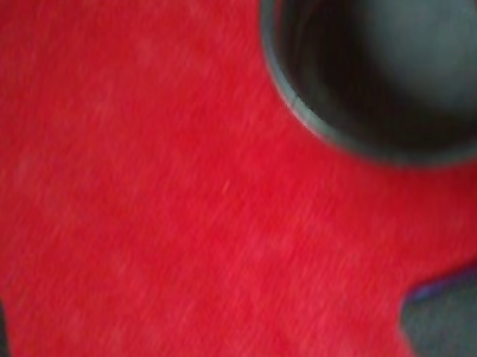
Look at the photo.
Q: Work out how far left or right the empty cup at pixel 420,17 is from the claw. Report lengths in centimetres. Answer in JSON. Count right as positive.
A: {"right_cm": 5.6}
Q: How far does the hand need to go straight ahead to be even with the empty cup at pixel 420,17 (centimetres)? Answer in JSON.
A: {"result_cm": 17.3}
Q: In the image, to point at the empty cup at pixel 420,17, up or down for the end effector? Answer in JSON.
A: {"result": "up"}
